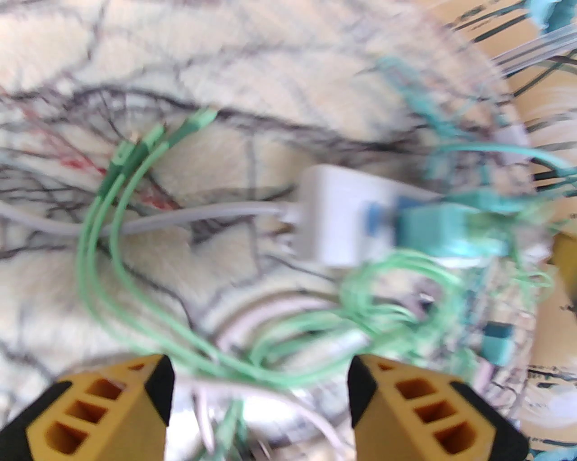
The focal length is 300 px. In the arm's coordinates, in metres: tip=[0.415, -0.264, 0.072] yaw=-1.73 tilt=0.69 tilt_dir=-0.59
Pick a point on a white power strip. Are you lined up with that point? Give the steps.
White power strip: at (336, 212)
Going straight down, the gripper lands at: (208, 326)
Offset right in the image ≈ 0.057 m
Offset up in the image ≈ 0.058 m
Image right, in the arm's axes = (cos(yaw), sin(yaw)) = (cos(-1.73), sin(-1.73)) = (-0.159, -0.987)
Image up, in the arm's axes = (-sin(yaw), cos(yaw)) = (0.987, -0.159)
Move = offset right · image right + offset up · image up = 0.057 · (-0.159, -0.987) + 0.058 · (0.987, -0.159) = (0.048, -0.065) m
New position = tip + move = (0.415, -0.264) + (0.048, -0.065) = (0.463, -0.329) m
Length of the move = √(0.048² + (-0.065)²) = 0.081 m
Lined up (within 0.02 m)? 0.081 ≥ 0.02, so no
